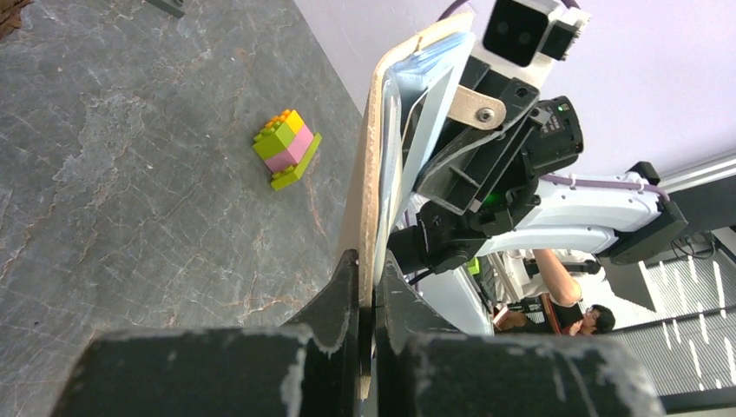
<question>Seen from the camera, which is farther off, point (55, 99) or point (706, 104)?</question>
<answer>point (706, 104)</answer>
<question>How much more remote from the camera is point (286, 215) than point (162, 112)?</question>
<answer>4 in</answer>
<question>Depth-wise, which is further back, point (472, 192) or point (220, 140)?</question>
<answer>point (220, 140)</answer>
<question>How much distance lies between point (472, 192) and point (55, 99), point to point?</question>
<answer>11 in</answer>
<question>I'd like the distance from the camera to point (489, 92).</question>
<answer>10 in</answer>
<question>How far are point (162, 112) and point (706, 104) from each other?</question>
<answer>32 in</answer>
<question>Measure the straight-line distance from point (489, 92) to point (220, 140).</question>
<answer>9 in</answer>
